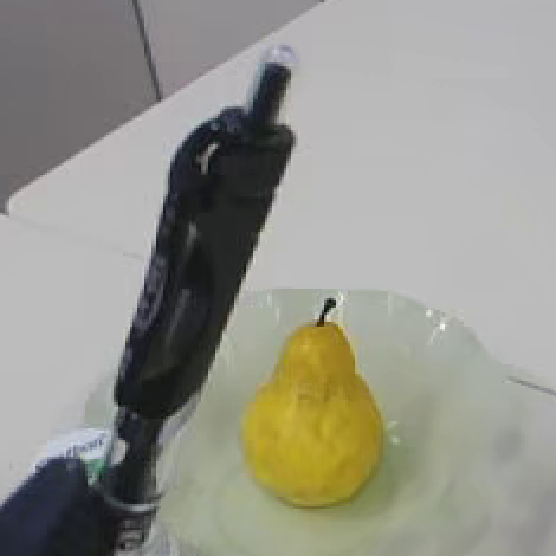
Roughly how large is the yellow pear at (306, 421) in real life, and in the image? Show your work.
Real span ≈ 7.8 cm
Endpoints: (280, 356), (339, 502)
Apparent span = sqrt((339 - 280)^2 + (502 - 356)^2) = 157 px
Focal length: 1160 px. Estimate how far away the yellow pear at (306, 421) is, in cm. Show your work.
Depth = focal length * real span / apparent span = 1160 * 7.8 / 157 = 57.6 cm
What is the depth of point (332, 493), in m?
0.57
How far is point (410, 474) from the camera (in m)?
0.60
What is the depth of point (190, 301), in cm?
16.9
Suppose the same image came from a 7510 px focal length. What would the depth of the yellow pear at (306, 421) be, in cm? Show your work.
Depth = focal length * real span / apparent span = 7510 * 7.8 / 157 = 373.1 cm
